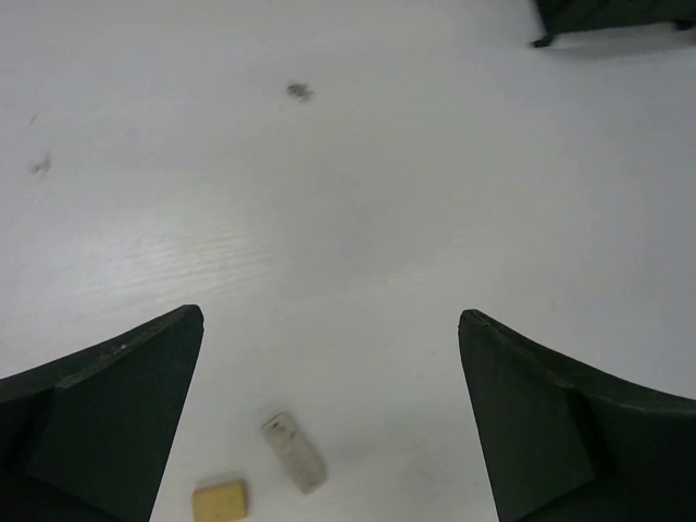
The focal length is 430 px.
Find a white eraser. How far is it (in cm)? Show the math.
Pixel: (296, 451)
Opposite edges: (273, 419), (318, 486)
Size in the image = √((318 - 273)² + (486 - 419)²) = 81 px
Physical size ≈ 5.7 cm
Depth = focal length × physical size / size in the image = 430 × 5.7 / 81 = 30.3 cm
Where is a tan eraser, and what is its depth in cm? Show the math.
Pixel: (221, 502)
Opposite edges: (192, 506), (245, 499)
Size in the image = √((245 - 192)² + (506 - 499)²) = 53 px
Physical size ≈ 3.3 cm
Depth = focal length × physical size / size in the image = 430 × 3.3 / 53 = 26.8 cm
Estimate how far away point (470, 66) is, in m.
0.377
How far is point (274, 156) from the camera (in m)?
0.332
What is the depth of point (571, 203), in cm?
36.8
